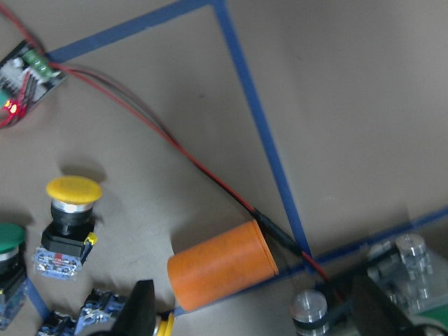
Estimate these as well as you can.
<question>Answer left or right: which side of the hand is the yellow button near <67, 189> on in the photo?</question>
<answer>Left.</answer>
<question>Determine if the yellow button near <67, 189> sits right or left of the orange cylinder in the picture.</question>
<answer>Left.</answer>
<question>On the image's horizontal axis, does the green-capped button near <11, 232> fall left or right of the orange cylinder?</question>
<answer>Left.</answer>
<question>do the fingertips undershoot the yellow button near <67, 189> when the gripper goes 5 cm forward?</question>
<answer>Yes.</answer>
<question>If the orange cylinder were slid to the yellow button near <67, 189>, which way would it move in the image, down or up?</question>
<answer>Up.</answer>
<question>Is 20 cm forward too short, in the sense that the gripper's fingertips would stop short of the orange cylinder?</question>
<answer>No.</answer>
